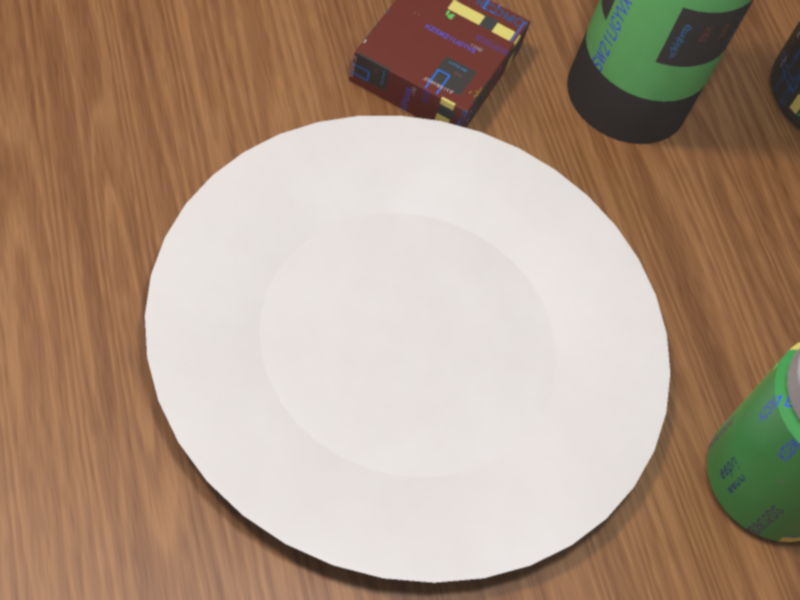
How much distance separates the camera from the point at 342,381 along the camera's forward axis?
65.3 cm

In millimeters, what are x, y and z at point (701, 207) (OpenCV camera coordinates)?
(175, -54, 756)

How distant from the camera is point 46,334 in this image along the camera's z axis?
0.643 meters

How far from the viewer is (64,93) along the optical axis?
720mm

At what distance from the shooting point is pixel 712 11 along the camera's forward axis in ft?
2.223

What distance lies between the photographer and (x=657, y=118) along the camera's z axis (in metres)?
0.753

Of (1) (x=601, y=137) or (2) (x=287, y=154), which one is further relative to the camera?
(1) (x=601, y=137)

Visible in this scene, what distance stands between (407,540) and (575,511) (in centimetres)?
8.4

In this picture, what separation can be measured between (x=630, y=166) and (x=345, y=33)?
18.6 cm

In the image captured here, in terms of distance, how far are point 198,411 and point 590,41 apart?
1.025 feet

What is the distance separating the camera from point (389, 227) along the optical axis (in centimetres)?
70.6

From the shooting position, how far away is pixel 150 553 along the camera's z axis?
59.6 cm

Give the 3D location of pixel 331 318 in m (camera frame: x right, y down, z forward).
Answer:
(-0.035, 0.009, 0.671)

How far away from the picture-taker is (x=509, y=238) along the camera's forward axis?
71.3cm

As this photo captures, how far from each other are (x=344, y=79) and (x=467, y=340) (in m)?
0.183

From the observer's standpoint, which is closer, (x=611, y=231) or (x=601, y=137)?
(x=611, y=231)

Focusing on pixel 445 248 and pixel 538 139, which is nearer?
pixel 445 248

